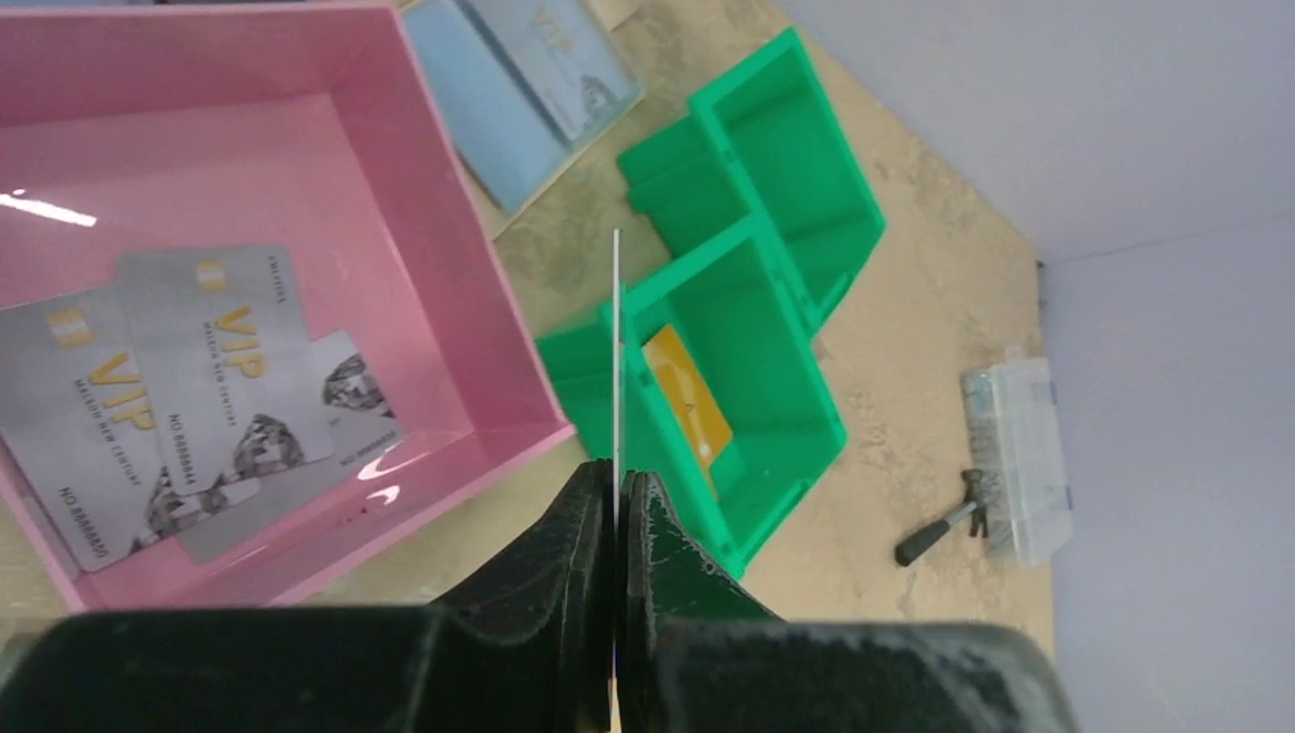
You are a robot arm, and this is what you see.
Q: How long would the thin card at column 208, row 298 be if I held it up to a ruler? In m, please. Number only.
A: 0.085
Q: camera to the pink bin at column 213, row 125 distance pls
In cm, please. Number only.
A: 24.5
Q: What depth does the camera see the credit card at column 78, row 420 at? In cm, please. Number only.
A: 21.1
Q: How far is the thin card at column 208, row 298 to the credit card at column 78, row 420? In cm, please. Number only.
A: 5.6
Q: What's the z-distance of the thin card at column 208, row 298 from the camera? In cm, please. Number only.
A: 23.8
